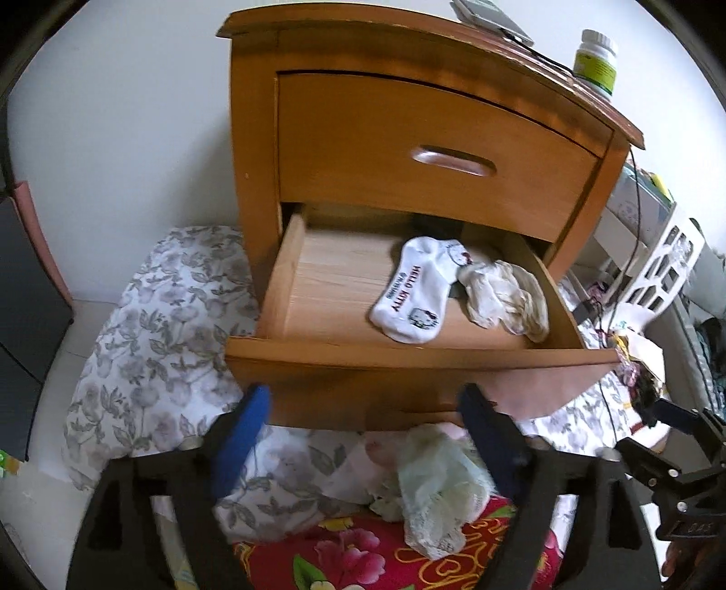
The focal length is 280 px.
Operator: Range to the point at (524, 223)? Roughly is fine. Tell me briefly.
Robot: From where the picture was taken, the point at (524, 223) is about 12 in away.
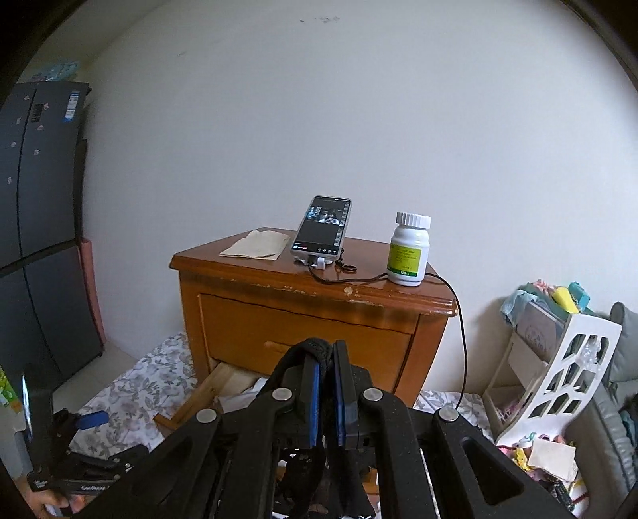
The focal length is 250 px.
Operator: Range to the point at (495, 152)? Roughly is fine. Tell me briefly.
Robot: From where the picture was taken, the point at (495, 152) is about 21 in away.
